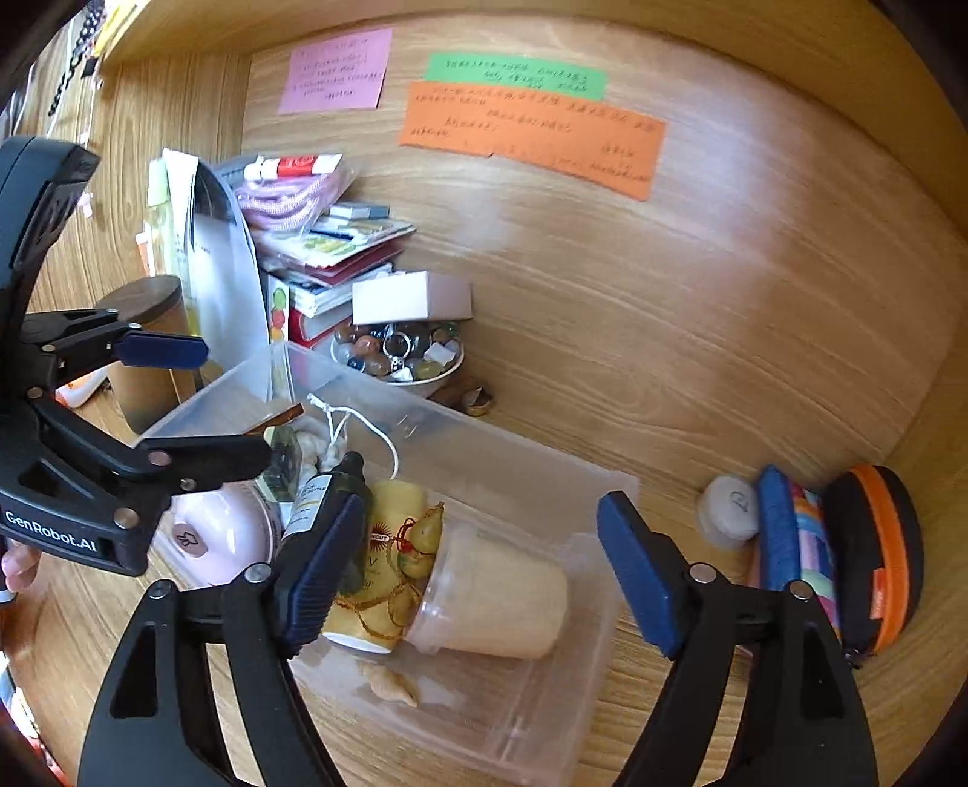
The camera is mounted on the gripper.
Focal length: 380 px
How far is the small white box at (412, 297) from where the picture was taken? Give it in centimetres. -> Around 25.1 centimetres.
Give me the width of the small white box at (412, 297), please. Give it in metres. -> 0.034 metres
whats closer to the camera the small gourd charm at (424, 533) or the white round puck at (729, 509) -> Closer: the small gourd charm
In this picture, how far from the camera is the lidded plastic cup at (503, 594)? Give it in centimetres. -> Somewhere near 14.5 centimetres.
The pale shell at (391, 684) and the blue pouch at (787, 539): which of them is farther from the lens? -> I'd go with the blue pouch.
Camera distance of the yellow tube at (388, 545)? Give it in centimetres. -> Depth: 17.4 centimetres.
